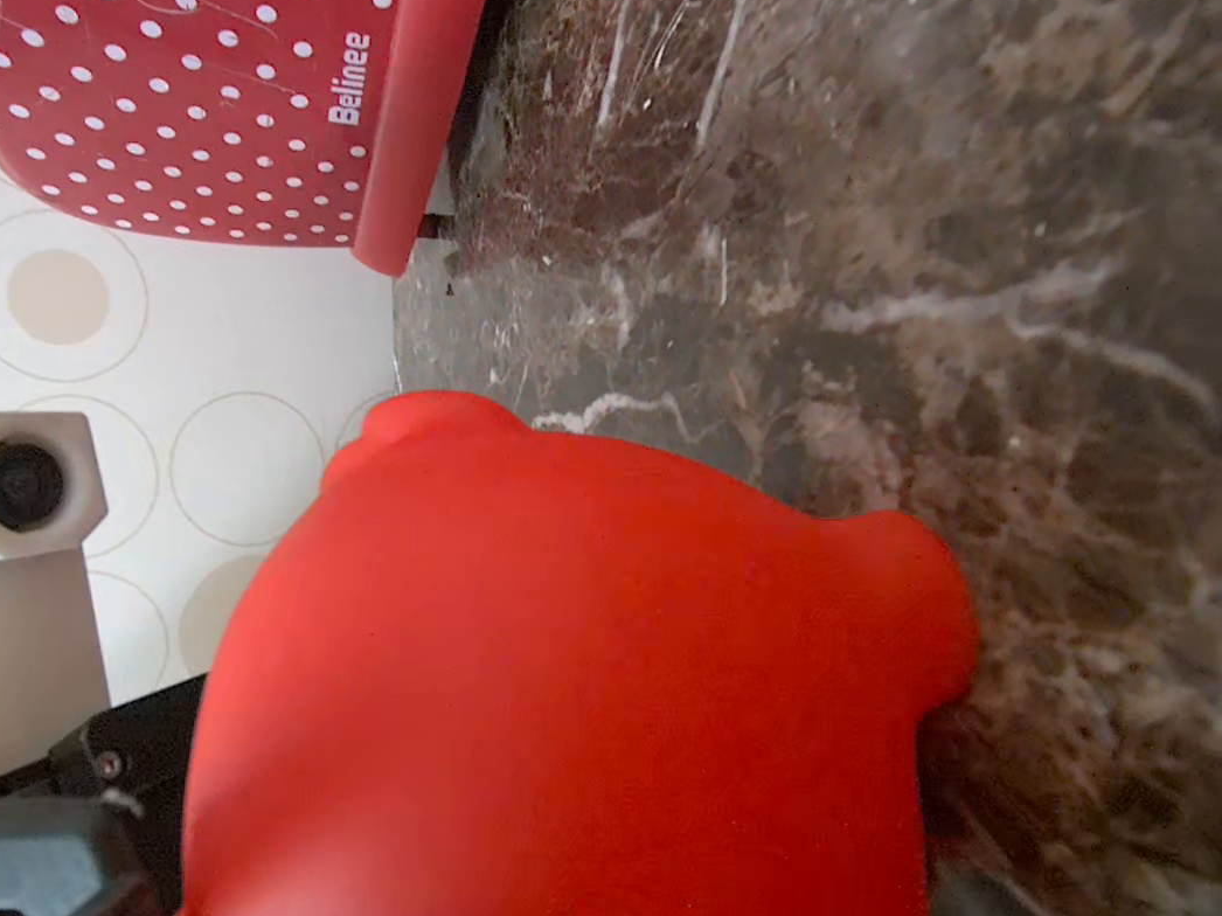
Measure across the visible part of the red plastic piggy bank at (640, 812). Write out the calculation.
Physical size ≈ 8.9 cm
Endpoints: (190, 768), (923, 840)
Apparent size = √((923 − 190)² + (840 − 768)²) = 737 px
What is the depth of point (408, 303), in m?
0.466
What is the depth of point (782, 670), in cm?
9.3
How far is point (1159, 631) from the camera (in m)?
0.087
